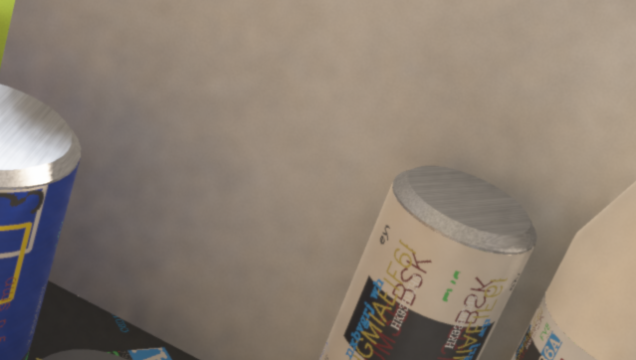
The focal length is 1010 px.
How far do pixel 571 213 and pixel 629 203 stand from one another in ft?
0.160

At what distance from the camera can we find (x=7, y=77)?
0.432 metres

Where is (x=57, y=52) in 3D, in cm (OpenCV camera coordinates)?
(-10.9, -5.3, 42.1)

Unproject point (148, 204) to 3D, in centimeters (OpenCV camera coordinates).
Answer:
(-7.2, 1.0, 43.0)

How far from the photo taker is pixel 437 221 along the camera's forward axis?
0.333m

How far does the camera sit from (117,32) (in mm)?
408

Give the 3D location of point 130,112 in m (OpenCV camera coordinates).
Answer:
(-0.078, -0.028, 0.418)

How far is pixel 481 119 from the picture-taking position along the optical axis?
1.221 ft

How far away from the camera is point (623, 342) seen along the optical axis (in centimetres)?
31.7

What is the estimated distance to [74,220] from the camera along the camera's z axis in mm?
445

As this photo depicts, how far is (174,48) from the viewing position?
403mm

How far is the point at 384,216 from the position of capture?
1.152 ft

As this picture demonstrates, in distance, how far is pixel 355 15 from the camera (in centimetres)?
37.5

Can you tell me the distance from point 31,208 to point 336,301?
141mm

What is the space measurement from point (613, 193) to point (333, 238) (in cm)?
10.9
